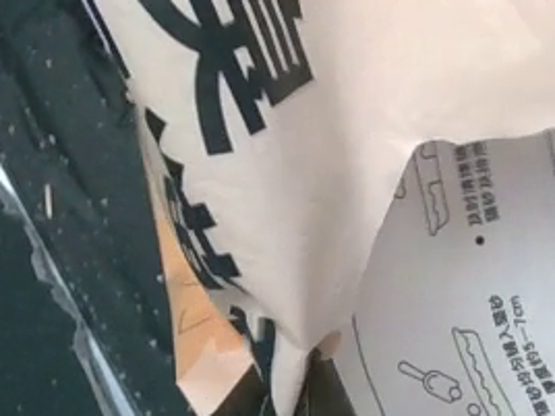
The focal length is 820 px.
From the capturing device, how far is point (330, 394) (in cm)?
11.4

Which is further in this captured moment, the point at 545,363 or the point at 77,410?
the point at 77,410

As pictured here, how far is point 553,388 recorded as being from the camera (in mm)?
154

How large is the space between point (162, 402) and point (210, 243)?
0.613 feet

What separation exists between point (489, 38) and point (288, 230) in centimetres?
4.5

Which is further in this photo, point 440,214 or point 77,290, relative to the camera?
point 77,290

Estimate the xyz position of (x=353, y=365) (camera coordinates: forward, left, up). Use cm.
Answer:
(14.6, -1.4, -2.9)

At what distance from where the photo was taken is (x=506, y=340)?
154 millimetres

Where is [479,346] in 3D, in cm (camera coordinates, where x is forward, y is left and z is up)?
(15.3, -3.9, -2.7)

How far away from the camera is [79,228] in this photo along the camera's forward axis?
0.277m

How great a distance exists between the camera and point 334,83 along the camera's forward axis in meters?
0.111

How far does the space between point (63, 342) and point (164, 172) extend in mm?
193

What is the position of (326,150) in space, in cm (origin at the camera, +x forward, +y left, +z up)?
(10.9, -0.7, 0.8)

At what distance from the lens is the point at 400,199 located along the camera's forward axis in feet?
0.493

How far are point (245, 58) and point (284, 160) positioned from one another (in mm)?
13

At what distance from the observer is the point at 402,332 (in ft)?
0.491

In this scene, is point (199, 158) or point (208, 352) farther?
point (208, 352)

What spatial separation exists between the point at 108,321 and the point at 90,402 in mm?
28

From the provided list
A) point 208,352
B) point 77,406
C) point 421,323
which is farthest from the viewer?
point 77,406

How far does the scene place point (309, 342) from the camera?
10.7 cm

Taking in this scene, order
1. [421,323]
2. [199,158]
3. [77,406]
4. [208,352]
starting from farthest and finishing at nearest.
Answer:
[77,406] > [208,352] > [421,323] > [199,158]

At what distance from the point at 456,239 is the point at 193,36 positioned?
7.6 centimetres

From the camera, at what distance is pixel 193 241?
100mm
